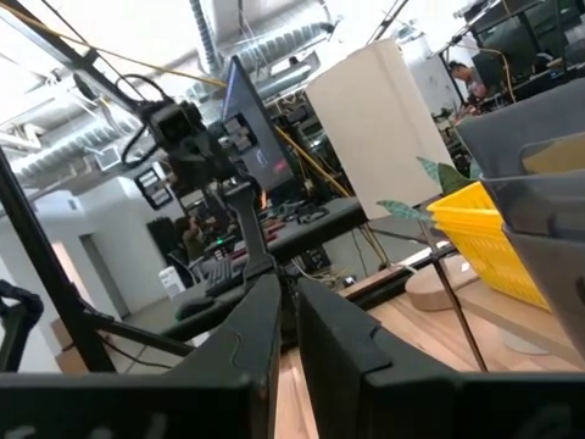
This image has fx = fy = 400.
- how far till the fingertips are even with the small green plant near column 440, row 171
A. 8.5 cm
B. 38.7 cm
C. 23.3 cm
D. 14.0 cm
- B
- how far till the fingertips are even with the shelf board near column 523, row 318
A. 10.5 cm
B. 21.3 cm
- A
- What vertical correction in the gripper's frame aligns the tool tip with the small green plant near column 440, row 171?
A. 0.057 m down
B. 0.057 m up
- A
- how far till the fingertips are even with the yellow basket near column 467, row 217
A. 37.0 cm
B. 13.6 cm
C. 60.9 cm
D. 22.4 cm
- B
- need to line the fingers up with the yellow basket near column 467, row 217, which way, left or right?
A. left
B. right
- B
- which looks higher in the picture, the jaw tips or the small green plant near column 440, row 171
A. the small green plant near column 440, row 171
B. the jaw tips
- A
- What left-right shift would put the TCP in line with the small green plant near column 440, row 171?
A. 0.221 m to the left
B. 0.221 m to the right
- B
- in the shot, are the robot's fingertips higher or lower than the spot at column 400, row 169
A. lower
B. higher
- A
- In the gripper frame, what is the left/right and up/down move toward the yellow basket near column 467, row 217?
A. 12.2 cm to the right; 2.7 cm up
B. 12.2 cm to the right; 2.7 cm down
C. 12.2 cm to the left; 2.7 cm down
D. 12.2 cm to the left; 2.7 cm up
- B
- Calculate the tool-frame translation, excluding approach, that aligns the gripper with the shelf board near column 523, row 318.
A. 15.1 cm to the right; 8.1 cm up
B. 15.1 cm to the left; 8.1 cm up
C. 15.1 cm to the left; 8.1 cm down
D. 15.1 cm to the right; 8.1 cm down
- D
